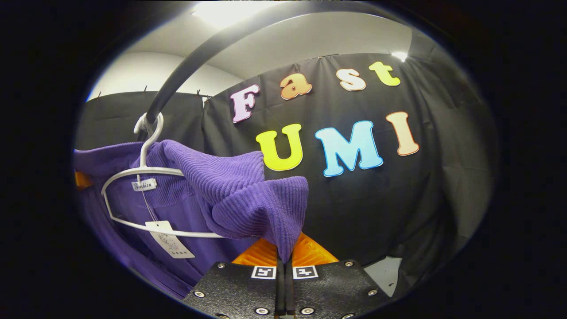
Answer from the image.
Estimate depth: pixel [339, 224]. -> 30.0 inches.
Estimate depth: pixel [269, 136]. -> 39.6 inches.
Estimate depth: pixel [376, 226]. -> 27.0 inches.
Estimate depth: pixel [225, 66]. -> 84.6 inches.
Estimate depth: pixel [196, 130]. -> 45.9 inches.
